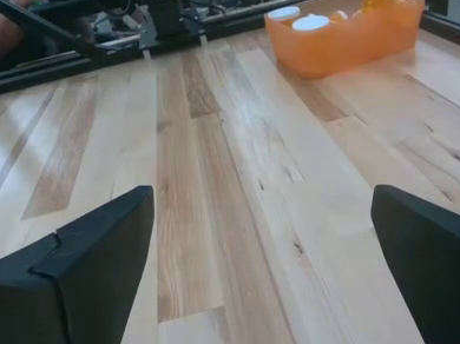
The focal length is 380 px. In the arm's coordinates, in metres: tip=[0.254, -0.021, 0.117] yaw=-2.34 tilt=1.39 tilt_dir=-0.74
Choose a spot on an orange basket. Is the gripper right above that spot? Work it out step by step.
Orange basket: at (369, 32)
Spot straight below the gripper: below the picture
Error right in the picture ≈ 0.156 m
Error up in the picture ≈ 0.396 m
Picture right, in the arm's axes = (cos(yaw), sin(yaw)) = (cos(-2.34), sin(-2.34)) = (-0.696, -0.718)
Picture up, in the arm's axes = (-sin(yaw), cos(yaw)) = (0.718, -0.696)
Move = error right · picture right + error up · picture up = 0.156 · (-0.696, -0.718) + 0.396 · (0.718, -0.696) = (0.176, -0.388) m
New position = tip + move = (0.254, -0.021) + (0.176, -0.388) = (0.430, -0.409) m
Length of the move = √(0.176² + (-0.388)²) = 0.426 m
Lined up (within 0.02 m)? 0.426 ≥ 0.02, so no
